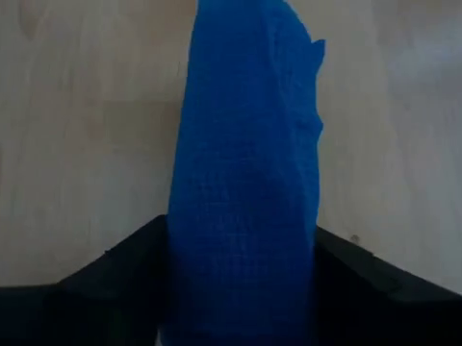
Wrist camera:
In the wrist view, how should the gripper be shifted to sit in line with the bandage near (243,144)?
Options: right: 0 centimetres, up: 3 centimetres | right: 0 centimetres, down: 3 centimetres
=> right: 0 centimetres, up: 3 centimetres
